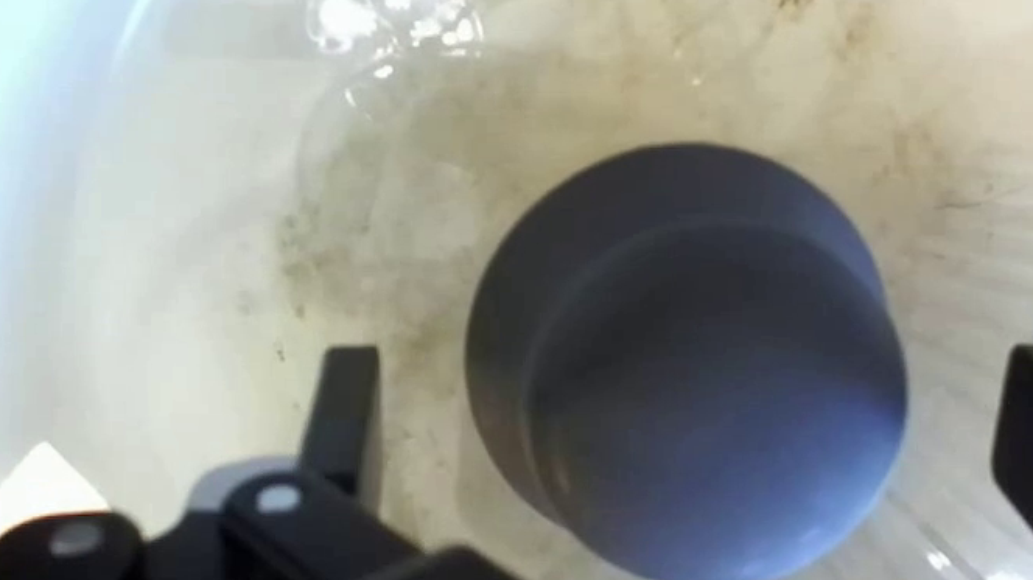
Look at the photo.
Operator: Could a parallel gripper set to 1 in close around the dark knob? True or false?
Robot: false
Operator: Give me the depth of the dark knob. Give it in inches.
Robot: 6 in
